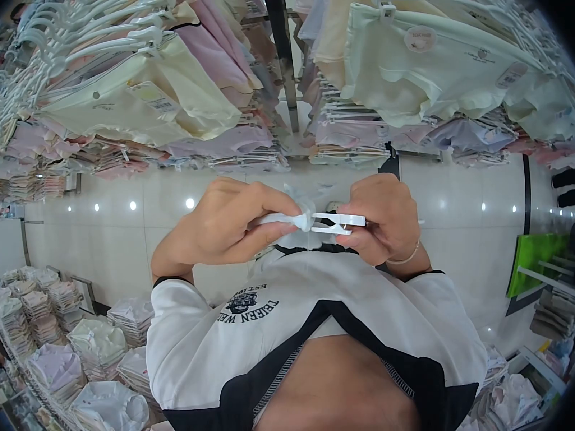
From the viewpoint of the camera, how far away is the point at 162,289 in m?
0.244

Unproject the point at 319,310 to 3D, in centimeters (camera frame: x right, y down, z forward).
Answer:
(3.4, 9.8, 21.2)

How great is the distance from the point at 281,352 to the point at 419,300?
6.87 inches

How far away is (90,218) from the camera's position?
1.412m

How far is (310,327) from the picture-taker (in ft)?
0.640

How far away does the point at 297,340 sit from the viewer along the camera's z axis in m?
0.183

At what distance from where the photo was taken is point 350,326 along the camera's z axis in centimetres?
18.7

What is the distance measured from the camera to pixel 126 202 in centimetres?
134.0

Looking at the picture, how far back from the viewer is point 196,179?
1.472 metres

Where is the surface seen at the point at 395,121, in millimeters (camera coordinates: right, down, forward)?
(173, -149, 298)

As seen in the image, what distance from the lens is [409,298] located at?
0.735 ft

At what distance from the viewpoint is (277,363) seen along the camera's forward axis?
0.162 metres

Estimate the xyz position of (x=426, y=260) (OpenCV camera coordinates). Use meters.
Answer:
(0.216, 0.067, 0.287)
